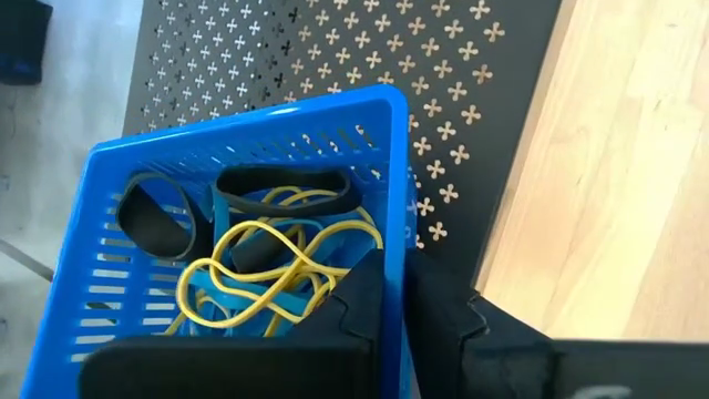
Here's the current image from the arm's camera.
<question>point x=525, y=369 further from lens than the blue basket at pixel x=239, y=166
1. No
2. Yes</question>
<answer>1</answer>
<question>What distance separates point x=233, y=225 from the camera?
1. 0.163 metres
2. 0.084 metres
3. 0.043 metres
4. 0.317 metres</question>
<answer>1</answer>
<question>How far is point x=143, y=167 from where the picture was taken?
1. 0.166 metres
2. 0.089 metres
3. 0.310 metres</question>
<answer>1</answer>
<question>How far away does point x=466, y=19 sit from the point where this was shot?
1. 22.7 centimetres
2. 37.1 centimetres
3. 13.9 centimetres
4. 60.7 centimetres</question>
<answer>3</answer>
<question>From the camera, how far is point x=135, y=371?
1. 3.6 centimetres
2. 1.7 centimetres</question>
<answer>1</answer>
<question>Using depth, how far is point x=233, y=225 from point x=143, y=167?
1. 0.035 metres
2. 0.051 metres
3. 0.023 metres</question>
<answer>2</answer>
